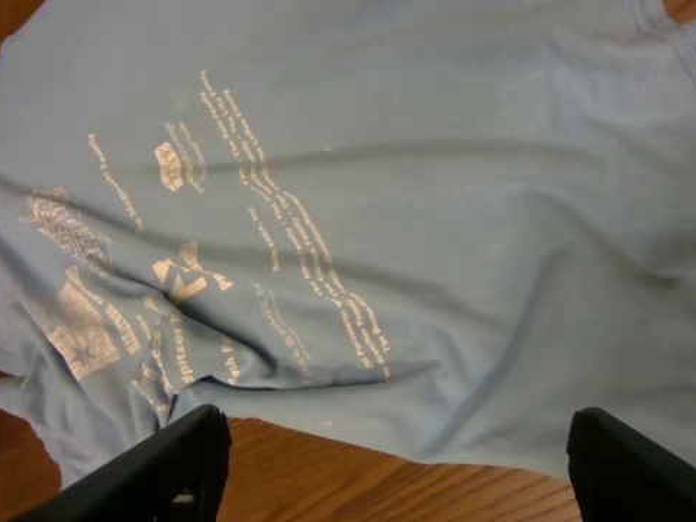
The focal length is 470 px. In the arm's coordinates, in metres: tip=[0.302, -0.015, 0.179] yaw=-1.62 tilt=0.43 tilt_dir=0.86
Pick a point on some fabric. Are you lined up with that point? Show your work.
Fabric: pixel (403, 225)
Going straight down, the gripper lands at: (511, 268)
Gap right in the picture ≈ -0.066 m
Gap up in the picture ≈ 0.023 m
Picture right, in the arm's axes = (cos(yaw), sin(yaw)) = (cos(-1.62), sin(-1.62)) = (-0.049, -0.999)
Picture up, in the arm's axes = (-sin(yaw), cos(yaw)) = (0.999, -0.049)
Move = gap right × picture right + gap up × picture up = -0.066 × (-0.049, -0.999) + 0.023 × (0.999, -0.049) = (0.026, 0.065) m
Goal = tip + move = (0.302, -0.015) + (0.026, 0.065) = (0.328, 0.050) m
Distance to move = √(0.026² + 0.065²) = 0.070 m
Lined up (within 0.02 m)? 0.070 ≥ 0.02, so no
